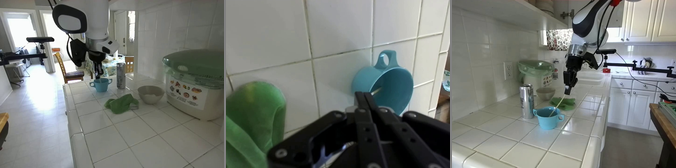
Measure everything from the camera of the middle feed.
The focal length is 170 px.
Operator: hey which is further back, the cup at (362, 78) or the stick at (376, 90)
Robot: The stick.
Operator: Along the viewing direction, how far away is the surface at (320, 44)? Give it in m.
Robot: About 0.252 metres.
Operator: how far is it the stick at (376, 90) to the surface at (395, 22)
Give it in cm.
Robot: About 12.6 centimetres.
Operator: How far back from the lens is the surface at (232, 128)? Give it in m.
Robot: About 0.199 metres.
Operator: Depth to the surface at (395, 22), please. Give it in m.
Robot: About 0.304 metres.
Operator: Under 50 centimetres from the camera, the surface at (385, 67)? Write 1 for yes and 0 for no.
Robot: 1
